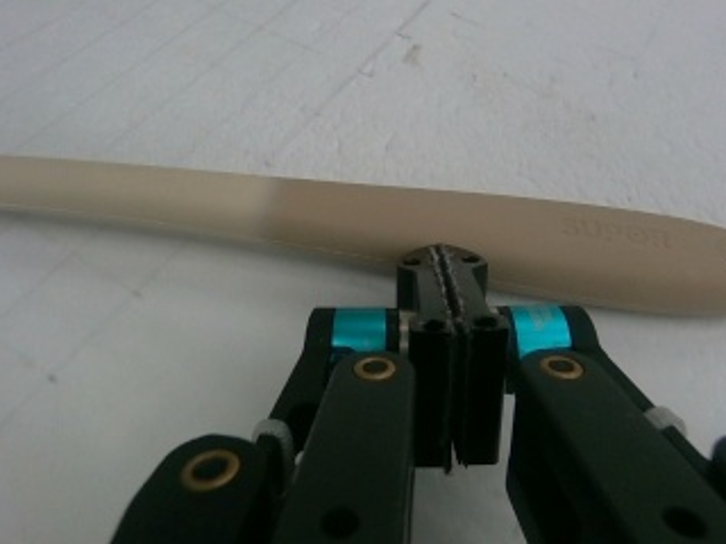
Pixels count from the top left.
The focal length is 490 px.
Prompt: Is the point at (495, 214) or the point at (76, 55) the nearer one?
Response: The point at (495, 214).

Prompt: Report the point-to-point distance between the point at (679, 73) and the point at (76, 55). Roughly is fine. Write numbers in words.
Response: Nineteen centimetres.

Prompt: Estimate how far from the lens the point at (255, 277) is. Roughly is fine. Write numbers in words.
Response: Twelve centimetres.

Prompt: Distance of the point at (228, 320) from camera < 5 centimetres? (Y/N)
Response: N.

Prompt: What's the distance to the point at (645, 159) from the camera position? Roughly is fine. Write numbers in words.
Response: Fourteen centimetres.

